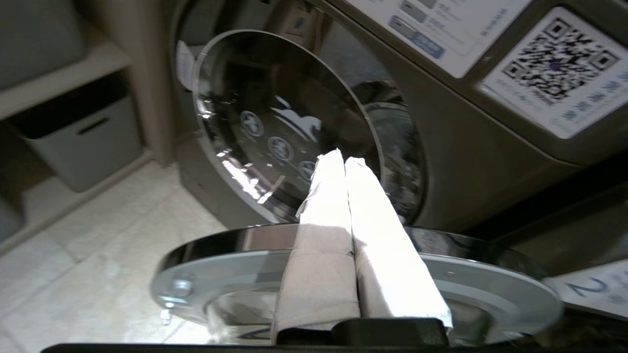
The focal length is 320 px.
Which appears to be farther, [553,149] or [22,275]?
[22,275]

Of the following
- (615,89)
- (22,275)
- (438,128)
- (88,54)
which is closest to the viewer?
(615,89)

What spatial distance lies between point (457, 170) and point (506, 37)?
0.639 feet

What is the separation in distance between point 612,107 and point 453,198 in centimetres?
22.4

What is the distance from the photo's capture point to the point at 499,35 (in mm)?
291

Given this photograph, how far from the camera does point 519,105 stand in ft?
1.049

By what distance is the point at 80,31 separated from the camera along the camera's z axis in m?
0.645

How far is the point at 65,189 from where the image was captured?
95.3cm

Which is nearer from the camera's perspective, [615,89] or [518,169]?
[615,89]

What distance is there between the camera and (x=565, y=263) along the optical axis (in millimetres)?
425

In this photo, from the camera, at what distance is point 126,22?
24.97 inches

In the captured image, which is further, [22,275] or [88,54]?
[22,275]

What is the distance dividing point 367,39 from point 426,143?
173mm

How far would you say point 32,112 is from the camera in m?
0.742

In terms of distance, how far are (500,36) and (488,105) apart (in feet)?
0.274

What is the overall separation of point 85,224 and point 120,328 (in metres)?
0.336

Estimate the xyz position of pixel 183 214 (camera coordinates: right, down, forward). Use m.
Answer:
(-0.435, 0.115, 1.069)

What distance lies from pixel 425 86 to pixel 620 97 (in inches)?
6.94

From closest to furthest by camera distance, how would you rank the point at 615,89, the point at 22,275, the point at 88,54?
the point at 615,89, the point at 88,54, the point at 22,275

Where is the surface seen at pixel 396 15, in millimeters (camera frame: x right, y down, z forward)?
(85, -168, 323)

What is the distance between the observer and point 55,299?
2.803ft

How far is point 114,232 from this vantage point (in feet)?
3.213

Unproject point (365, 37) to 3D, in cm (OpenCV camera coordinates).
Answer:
(5.8, -15.7, 34.8)
